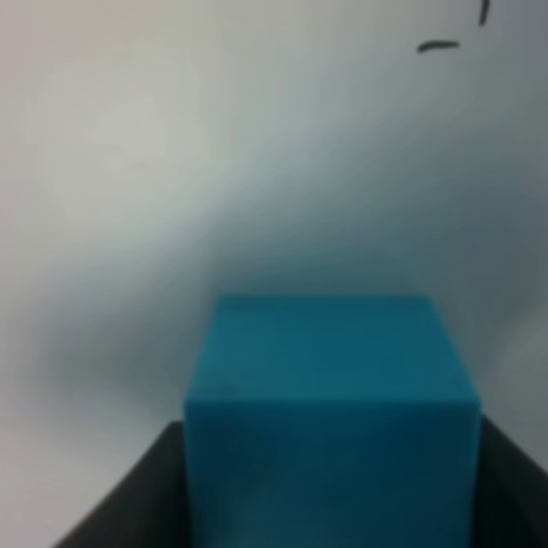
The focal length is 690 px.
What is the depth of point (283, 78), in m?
0.121
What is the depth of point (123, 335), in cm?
13.6
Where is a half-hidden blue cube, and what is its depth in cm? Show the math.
Location: (332, 413)
Opposite edges: (185, 422), (478, 422)
Span in the image = 478 - 185 = 293 px
Real span ~ 4.4 cm
Distance from the camera = focal length * real span / span in the image = 690 * 4.4 / 293 = 10.4 cm
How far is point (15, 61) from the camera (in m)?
0.120
